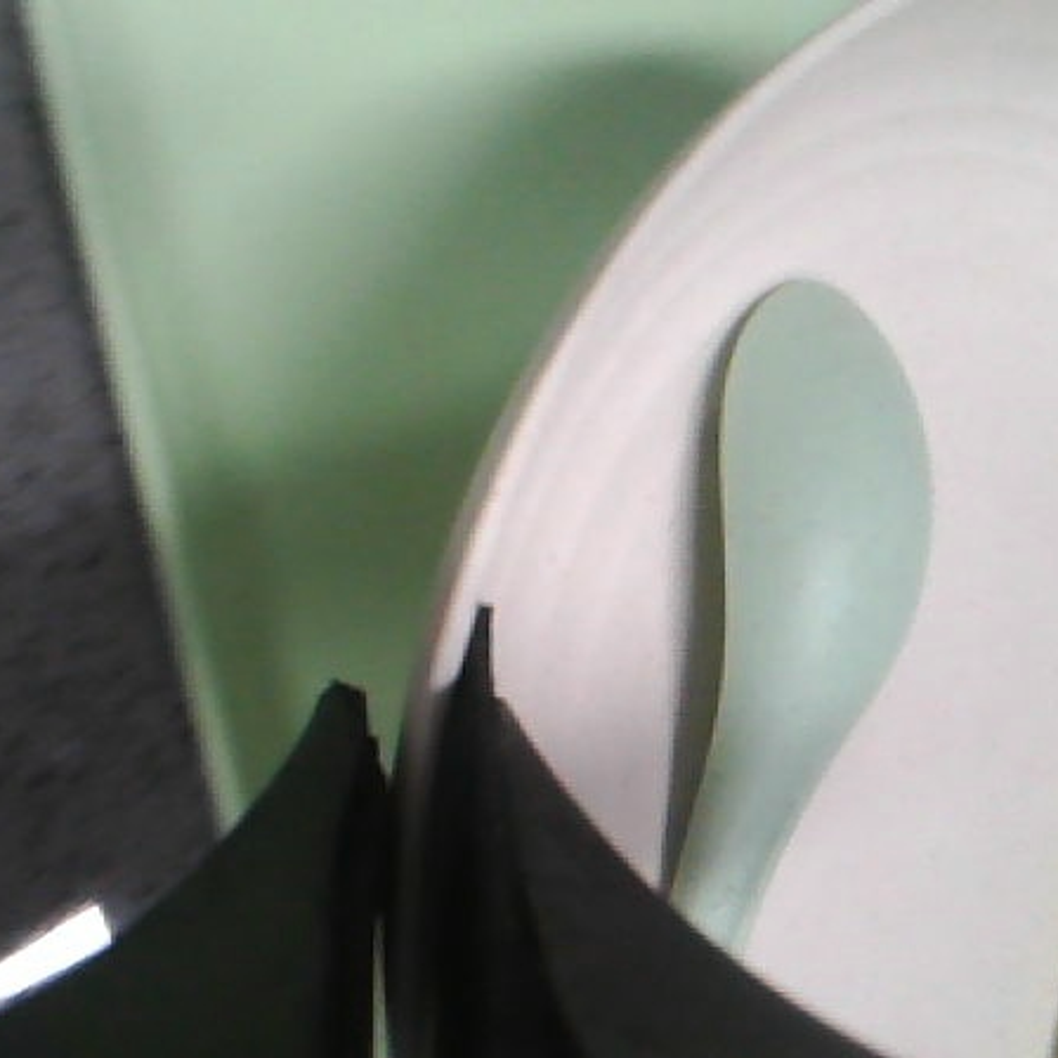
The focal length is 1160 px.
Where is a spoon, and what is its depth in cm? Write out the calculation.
Pixel: (820, 430)
Edges: (783, 844), (844, 295)
Span in the image = √((844 − 783)² + (844 − 295)²) = 552 px
Real span ≈ 8.5 cm
Distance = focal length × real span / span in the image = 1160 × 8.5 / 552 = 17.9 cm
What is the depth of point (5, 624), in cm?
17.1
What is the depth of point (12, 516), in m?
0.174
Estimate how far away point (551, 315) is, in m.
0.217
